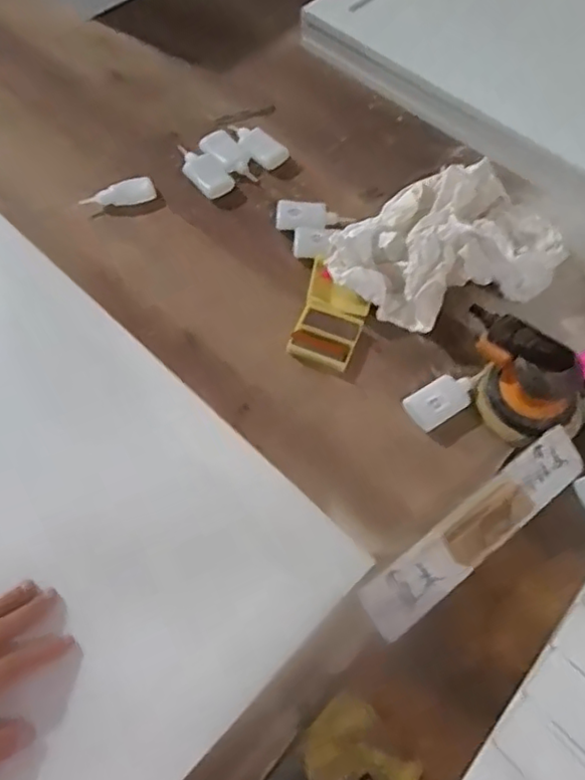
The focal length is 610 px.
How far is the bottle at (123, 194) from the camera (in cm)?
80.8
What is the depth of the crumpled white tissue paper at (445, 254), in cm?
73.9
